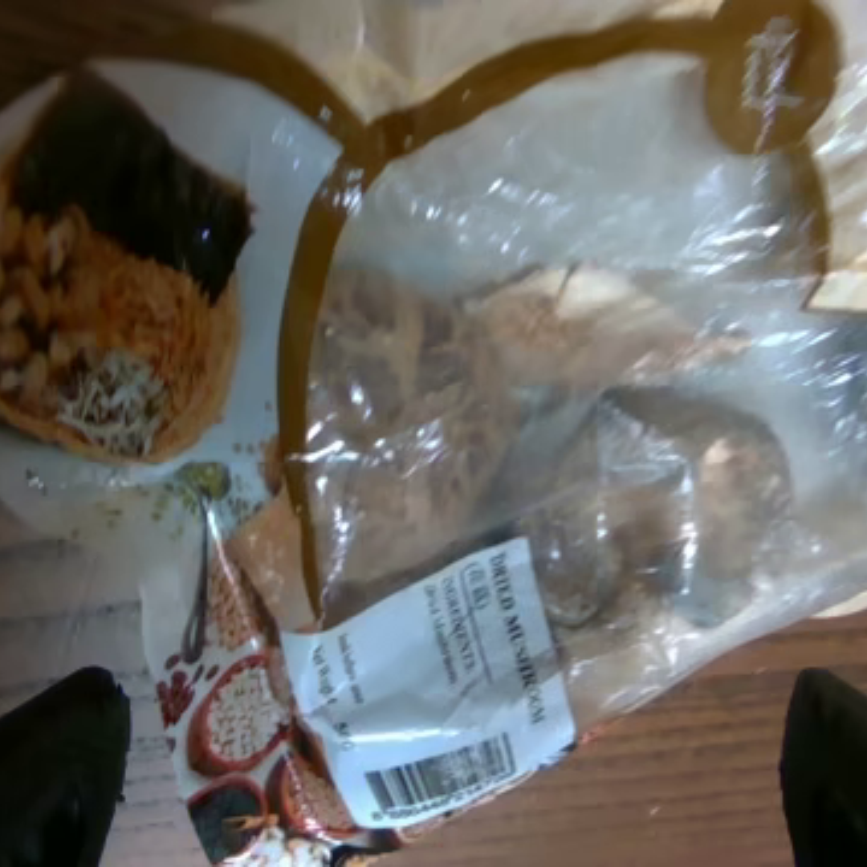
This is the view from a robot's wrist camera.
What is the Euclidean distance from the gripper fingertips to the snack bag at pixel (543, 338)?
5.3 centimeters
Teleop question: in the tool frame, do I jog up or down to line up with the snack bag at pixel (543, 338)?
up
